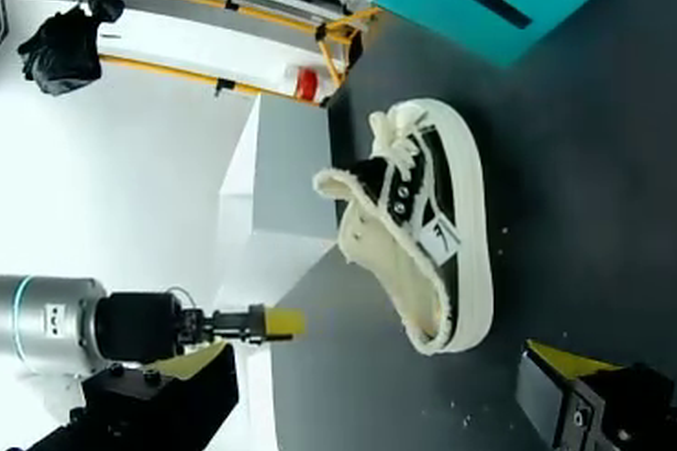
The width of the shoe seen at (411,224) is 14 cm.
